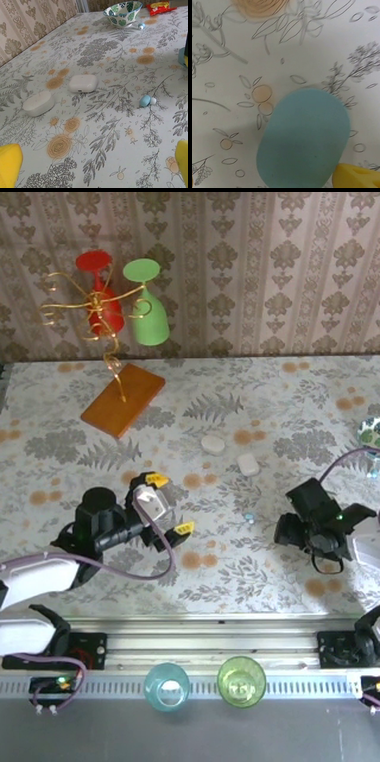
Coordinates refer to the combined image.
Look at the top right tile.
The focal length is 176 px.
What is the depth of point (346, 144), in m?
0.107
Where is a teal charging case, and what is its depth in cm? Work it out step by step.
Location: (304, 141)
Opposite edges: (267, 124), (339, 160)
Size in the image = √((339 - 267)² + (160 - 124)²) = 80 px
Physical size ≈ 4.8 cm
Depth = focal length × physical size / size in the image = 176 × 4.8 / 80 = 10.6 cm
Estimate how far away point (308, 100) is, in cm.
10.3
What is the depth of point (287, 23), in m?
0.105
